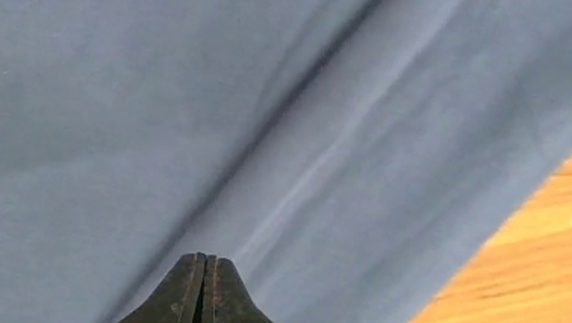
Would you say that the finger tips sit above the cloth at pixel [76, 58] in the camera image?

No.

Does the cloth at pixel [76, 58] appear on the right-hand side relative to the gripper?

No.

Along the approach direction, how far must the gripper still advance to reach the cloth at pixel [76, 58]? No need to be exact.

Roughly 0.06 m.

